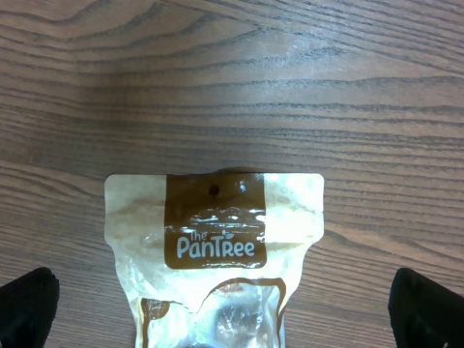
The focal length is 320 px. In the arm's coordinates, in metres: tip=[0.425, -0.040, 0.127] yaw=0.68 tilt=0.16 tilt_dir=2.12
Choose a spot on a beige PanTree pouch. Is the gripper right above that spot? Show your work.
Beige PanTree pouch: at (212, 233)
Going straight down, the gripper lands at: (214, 167)
Gap right in the picture ≈ -0.001 m
Gap up in the picture ≈ -0.041 m
Picture right, in the arm's axes = (cos(yaw), sin(yaw)) = (cos(0.68), sin(0.68)) = (0.778, 0.629)
Picture up, in the arm's axes = (-sin(yaw), cos(yaw)) = (-0.629, 0.778)
Move = gap right × picture right + gap up × picture up = -0.001 × (0.778, 0.629) + (-0.041) × (-0.629, 0.778) = (0.025, -0.033) m
Goal = tip + move = (0.425, -0.040) + (0.025, -0.033) = (0.450, -0.073) m
Length of the move = √(0.025² + (-0.033)²) = 0.041 m
Lined up (within 0.02 m)? 0.041 ≥ 0.02, so no
